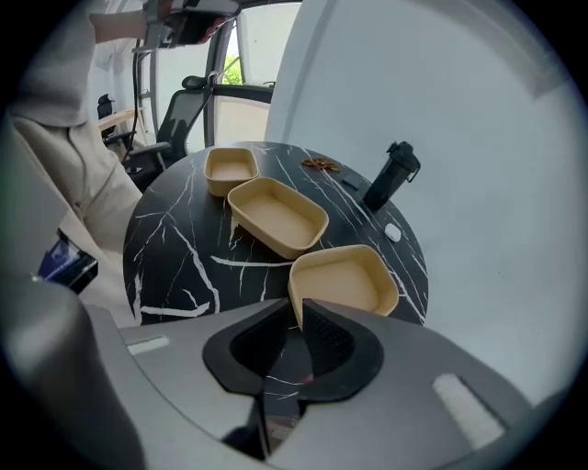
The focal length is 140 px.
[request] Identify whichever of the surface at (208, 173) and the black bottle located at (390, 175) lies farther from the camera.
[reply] the black bottle located at (390, 175)
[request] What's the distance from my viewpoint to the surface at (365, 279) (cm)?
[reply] 23.7 cm
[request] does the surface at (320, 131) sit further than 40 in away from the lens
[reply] no
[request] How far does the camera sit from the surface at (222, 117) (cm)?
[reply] 99.7 cm
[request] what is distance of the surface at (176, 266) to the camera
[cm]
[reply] 16.2 cm
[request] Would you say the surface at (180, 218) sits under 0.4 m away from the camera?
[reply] yes
